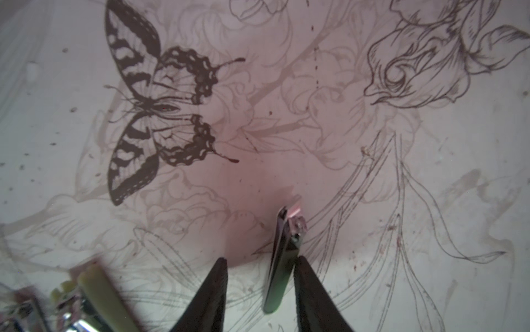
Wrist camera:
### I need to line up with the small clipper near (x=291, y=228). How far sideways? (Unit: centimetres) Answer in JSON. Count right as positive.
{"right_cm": 1.5}

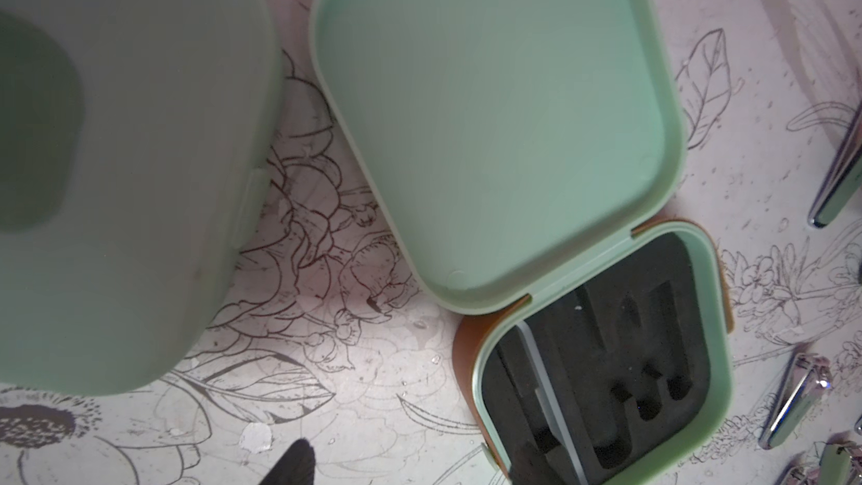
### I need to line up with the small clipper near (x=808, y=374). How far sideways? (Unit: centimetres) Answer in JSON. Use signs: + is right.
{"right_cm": 20.9}

